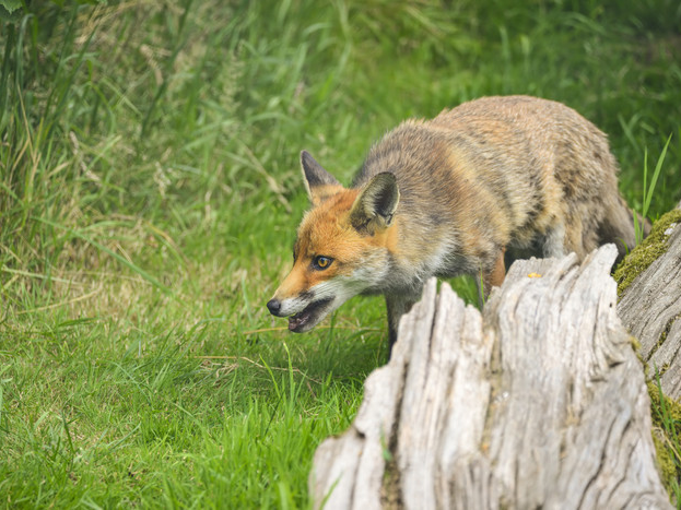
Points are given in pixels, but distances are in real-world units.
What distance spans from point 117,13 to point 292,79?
2.72 meters

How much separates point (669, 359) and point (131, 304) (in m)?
4.73

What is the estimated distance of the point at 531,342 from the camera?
6.48m

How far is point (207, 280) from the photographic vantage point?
459 inches

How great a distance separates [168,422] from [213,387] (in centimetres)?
96

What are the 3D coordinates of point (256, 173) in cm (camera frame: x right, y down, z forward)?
(-83, -81, 1407)

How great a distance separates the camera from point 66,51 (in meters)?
11.1

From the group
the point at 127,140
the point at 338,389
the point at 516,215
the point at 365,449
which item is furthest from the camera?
the point at 127,140

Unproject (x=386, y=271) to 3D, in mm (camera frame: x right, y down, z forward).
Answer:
(293, 105, 9095)

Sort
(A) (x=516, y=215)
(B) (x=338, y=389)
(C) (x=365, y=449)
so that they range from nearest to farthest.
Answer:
(C) (x=365, y=449) → (B) (x=338, y=389) → (A) (x=516, y=215)

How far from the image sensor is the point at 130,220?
12.2 m

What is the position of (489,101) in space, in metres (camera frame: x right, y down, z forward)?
(1.19, -1.23, 11.37)

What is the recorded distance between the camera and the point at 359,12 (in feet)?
59.4

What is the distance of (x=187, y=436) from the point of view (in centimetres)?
775

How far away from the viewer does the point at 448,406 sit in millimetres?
5889

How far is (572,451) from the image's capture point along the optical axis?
18.8 feet

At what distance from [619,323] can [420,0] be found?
1205 cm

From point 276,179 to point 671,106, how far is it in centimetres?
421

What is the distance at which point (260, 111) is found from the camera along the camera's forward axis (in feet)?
48.5

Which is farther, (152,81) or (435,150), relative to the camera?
(152,81)

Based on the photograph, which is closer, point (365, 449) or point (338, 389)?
point (365, 449)

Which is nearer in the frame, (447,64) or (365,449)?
(365,449)

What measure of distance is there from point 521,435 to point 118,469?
2.37m
